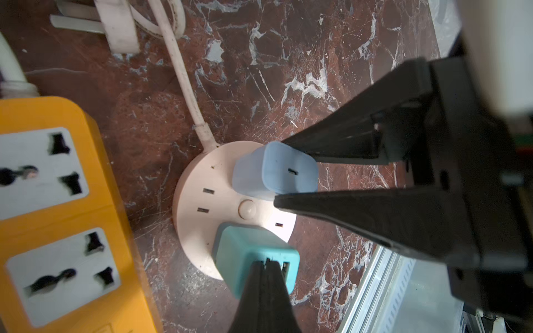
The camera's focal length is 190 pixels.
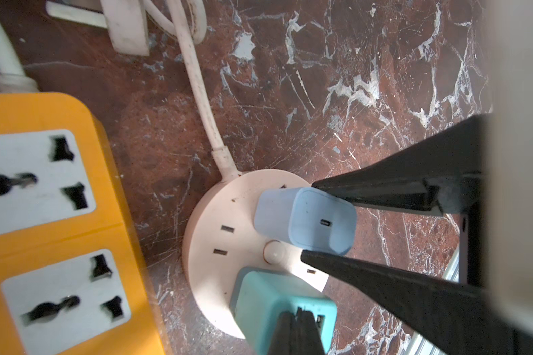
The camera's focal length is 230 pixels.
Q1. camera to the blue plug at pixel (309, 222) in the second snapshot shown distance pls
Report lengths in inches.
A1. 4.2

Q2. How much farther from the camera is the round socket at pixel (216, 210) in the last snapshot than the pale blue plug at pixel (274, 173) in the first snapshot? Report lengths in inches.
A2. 0.9

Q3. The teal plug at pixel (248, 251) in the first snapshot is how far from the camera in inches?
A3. 3.8

